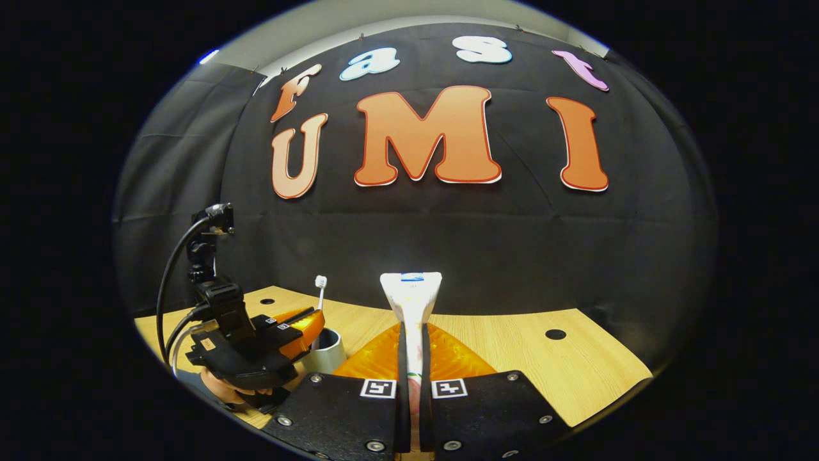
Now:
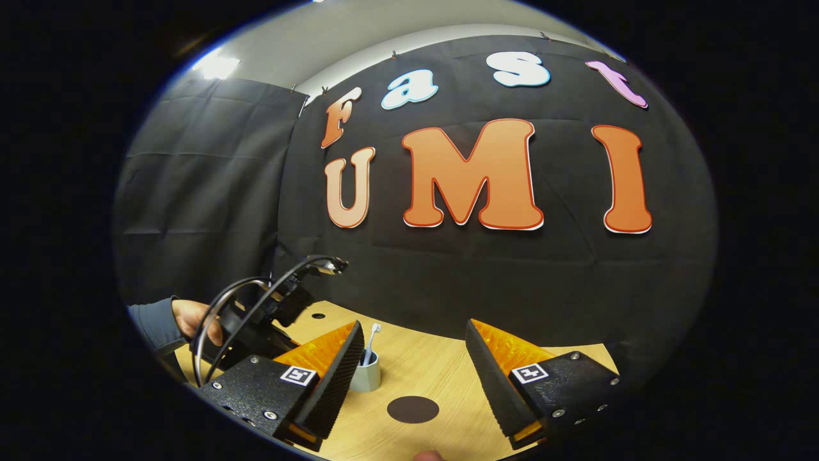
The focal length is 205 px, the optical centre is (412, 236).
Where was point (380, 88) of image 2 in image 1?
[340, 64]
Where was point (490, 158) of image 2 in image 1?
[446, 117]
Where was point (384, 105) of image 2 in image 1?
[342, 77]
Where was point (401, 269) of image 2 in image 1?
[352, 236]
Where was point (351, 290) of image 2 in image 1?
[300, 270]
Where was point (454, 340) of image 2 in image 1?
hidden
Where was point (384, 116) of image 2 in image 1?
[341, 86]
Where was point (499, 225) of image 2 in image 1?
[456, 178]
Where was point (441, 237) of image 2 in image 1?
[395, 196]
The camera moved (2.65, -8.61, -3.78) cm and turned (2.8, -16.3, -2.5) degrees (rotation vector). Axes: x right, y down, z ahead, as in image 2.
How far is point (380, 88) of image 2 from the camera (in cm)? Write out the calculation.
In image 1: (340, 64)
Lens distortion: too large to triangulate
Estimated depth ≈ 59.1 cm
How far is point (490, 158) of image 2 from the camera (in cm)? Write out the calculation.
In image 1: (446, 117)
Lens distortion: too large to triangulate
Estimated depth ≈ 41.2 cm
